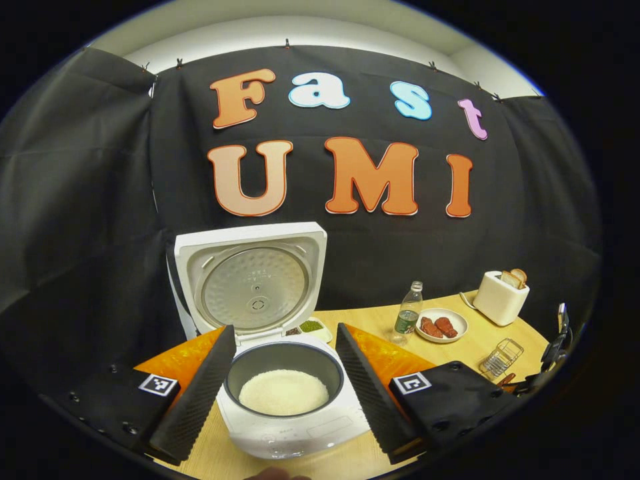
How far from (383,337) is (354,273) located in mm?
317

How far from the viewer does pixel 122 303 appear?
475 mm

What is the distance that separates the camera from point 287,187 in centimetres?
75.0

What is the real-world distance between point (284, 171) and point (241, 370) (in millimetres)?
709

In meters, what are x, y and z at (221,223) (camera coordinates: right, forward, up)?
(-0.404, 0.805, 0.082)

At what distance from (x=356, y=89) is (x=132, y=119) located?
986mm

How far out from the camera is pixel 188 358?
0.274ft

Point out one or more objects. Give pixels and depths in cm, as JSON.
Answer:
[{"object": "cooker lid", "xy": [253, 279], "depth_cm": 31.6}, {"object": "rice cooker", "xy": [283, 393], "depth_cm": 30.5}]

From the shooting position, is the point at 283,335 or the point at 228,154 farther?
the point at 228,154

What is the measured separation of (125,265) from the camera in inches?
20.88

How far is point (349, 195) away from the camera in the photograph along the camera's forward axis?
75.9 cm

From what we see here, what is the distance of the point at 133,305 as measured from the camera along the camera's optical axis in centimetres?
53.6

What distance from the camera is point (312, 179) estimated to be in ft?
2.442

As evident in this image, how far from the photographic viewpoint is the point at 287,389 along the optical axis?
32.0 cm

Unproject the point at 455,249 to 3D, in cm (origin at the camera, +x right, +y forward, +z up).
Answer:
(62.8, 83.6, -4.2)

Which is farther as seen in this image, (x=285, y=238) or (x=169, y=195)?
(x=169, y=195)

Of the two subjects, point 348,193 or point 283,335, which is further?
point 348,193

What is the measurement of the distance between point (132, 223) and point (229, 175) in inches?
17.94
